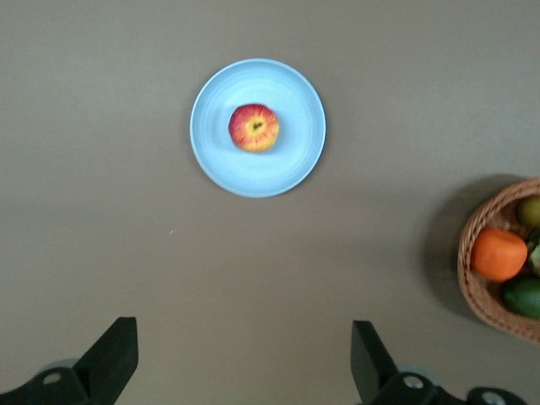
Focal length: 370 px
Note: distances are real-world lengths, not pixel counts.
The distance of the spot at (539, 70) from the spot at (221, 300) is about 60.7 cm.
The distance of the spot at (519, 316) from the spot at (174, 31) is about 68.7 cm.
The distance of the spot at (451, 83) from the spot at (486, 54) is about 6.5 cm.
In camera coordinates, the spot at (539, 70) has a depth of 54.3 cm.
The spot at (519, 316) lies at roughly 57.0 cm from the camera.
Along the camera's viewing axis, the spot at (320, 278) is 60.1 cm out.
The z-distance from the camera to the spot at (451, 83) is 54.6 cm.
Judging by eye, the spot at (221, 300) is 60.8 cm from the camera.
